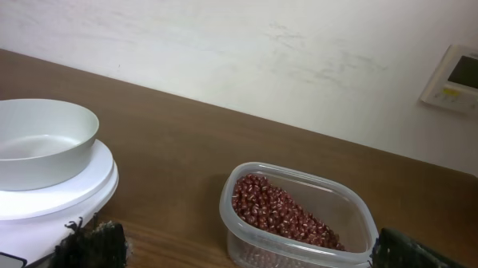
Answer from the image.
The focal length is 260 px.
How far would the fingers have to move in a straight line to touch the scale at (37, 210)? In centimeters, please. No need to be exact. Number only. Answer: 24
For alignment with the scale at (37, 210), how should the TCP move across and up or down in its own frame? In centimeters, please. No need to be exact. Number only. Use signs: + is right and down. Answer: -20, 8
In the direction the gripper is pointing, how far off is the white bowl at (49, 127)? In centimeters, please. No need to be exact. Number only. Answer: 21
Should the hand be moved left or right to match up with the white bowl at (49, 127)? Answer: left
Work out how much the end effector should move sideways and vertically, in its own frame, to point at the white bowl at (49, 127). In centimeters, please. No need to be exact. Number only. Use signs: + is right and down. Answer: -25, 4
